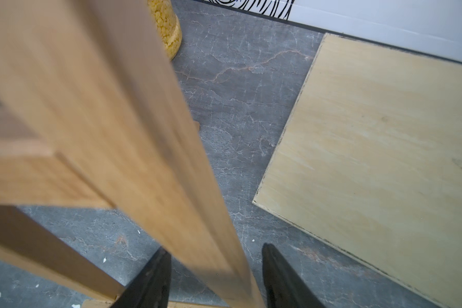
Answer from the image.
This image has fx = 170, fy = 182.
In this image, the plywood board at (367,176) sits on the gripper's right.
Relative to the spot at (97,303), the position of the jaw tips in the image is higher.
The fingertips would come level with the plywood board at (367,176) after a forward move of 0.119 metres.
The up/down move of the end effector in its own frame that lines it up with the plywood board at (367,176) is 0.030 metres down.
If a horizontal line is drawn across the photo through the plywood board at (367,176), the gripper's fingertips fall below it.
